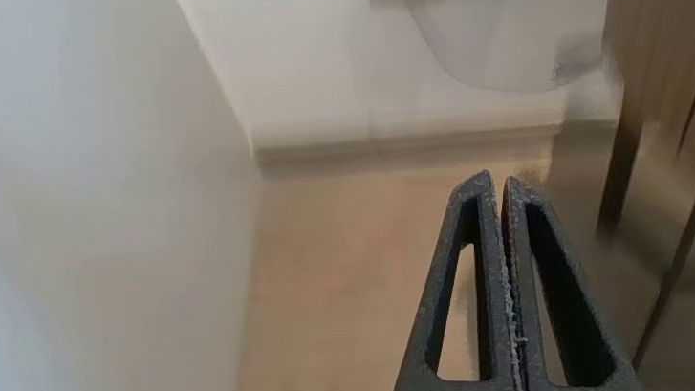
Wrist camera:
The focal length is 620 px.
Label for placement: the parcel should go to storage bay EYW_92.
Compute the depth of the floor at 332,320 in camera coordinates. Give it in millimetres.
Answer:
865
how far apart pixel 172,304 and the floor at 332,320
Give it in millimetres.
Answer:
237
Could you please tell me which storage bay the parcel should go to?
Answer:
The parcel should go to storage bay EYW_92.
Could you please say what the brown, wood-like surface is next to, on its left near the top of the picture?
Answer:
The brown, wood-like surface is next to a pale wall.
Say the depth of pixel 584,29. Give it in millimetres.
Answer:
791
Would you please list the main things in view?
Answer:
Gripper fingers, pale walls, floor, brown wood-like surface
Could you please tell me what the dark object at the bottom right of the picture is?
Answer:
It is a gripper with two dark, triangular fingers that have open centres.
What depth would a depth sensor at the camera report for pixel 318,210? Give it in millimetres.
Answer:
987
